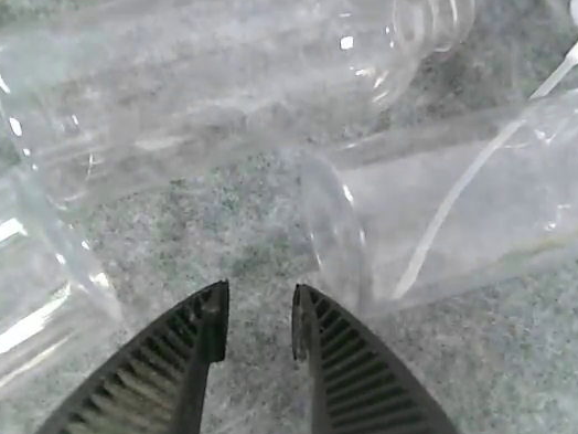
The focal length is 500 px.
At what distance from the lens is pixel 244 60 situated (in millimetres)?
144

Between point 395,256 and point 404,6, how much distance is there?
2.95 inches

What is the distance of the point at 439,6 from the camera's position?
151 mm

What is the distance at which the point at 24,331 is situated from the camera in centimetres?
13.0

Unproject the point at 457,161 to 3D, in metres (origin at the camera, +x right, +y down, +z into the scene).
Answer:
(0.050, -0.016, 0.148)

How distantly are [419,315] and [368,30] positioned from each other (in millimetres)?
85

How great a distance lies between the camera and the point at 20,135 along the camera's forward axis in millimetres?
135

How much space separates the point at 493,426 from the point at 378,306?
0.155 ft

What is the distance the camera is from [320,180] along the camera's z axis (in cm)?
14.3

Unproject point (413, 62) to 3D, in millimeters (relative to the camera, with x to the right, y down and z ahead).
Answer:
(37, -46, 149)

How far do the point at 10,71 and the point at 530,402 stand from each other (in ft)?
0.570

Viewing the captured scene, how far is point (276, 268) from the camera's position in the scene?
140mm

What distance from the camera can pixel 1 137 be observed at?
0.135 meters

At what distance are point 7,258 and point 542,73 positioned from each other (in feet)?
0.533

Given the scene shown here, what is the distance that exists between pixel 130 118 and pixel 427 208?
88 millimetres

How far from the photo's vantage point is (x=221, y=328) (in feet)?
0.380

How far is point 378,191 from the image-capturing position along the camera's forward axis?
145mm

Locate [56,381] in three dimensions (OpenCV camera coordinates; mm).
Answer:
(-61, 43, 130)
